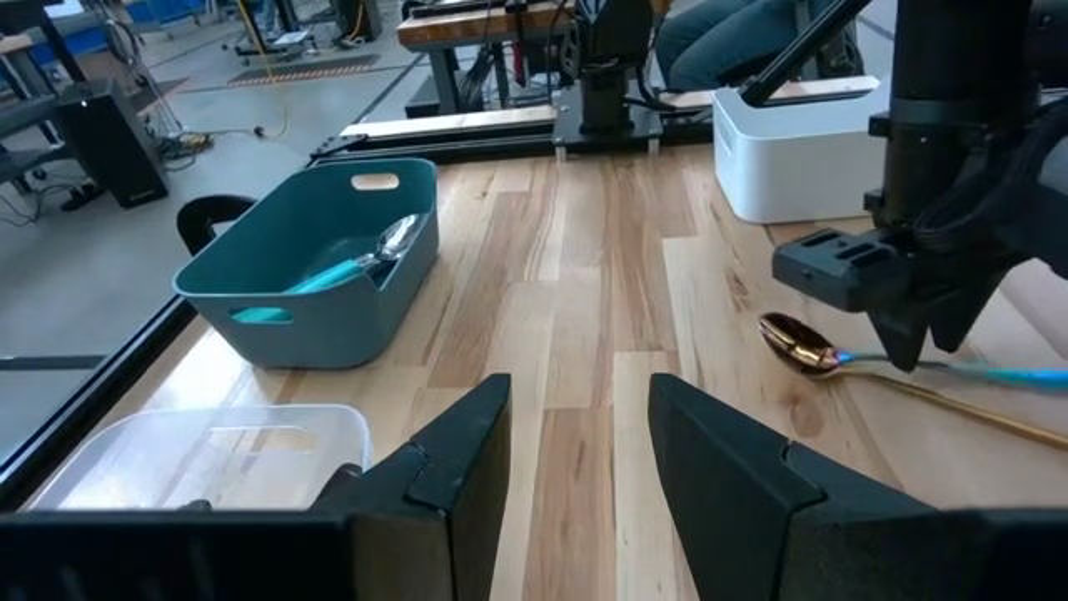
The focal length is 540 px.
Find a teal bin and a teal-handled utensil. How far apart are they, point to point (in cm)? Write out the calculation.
Teal bin: at (312, 226), depth ≈ 51.2 cm
Teal-handled utensil: at (397, 236), depth ≈ 47.3 cm
Offset in the image plane ≈ 9.3 cm
Depth offset = 51.2 - 47.3 = 3.9 cm
Distance = √(offset in the image plane² + depth offset²) = √(9.3² + 3.9²) = 10.1 cm
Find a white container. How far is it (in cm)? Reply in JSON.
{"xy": [251, 458], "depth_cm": 33.7}
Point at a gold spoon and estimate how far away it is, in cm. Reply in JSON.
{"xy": [803, 349], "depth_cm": 33.5}
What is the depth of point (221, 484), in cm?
32.4
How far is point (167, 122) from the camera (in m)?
3.653
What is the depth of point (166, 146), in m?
3.478
